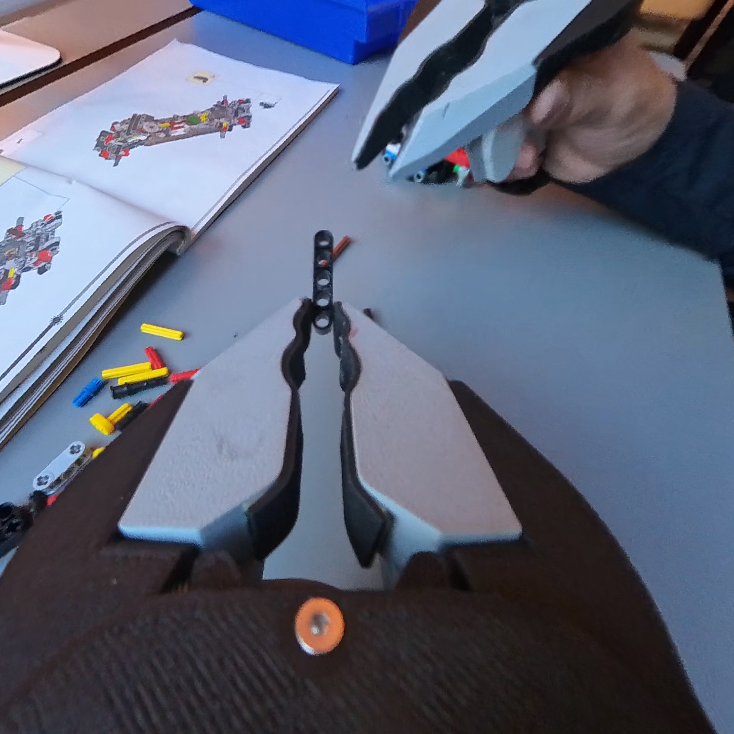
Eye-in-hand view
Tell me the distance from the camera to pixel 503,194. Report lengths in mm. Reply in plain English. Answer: That's 325 millimetres.
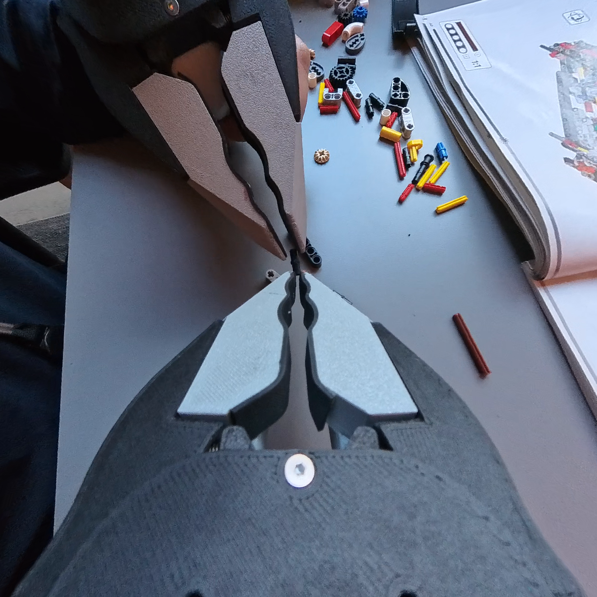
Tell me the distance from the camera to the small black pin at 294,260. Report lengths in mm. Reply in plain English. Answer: That's 147 millimetres.
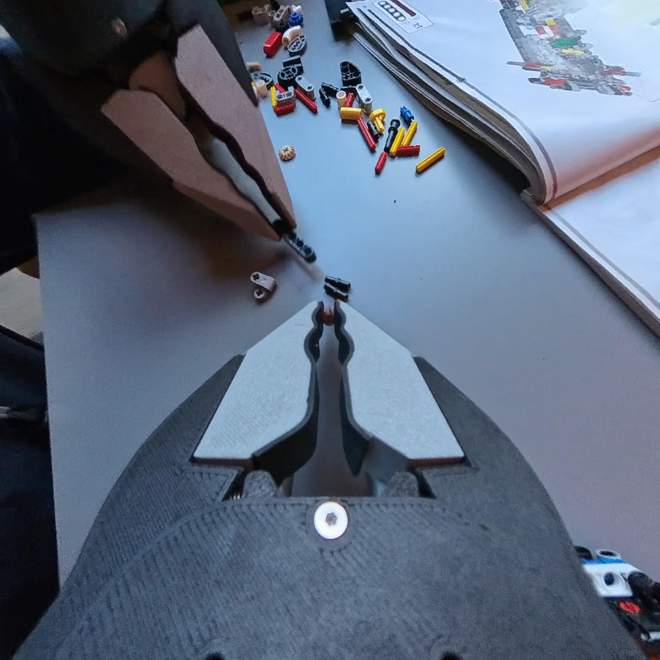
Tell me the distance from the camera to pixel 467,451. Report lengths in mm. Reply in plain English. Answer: That's 66 millimetres.
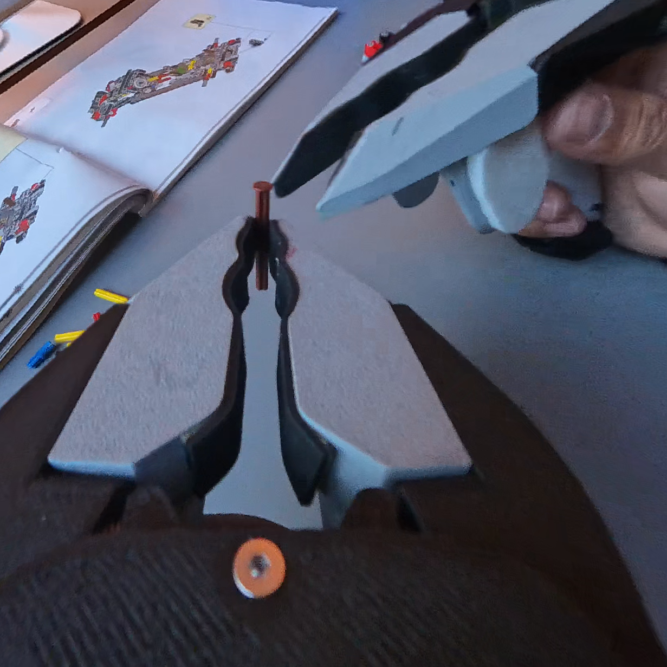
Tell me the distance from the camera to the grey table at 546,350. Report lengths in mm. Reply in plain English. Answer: That's 216 millimetres.
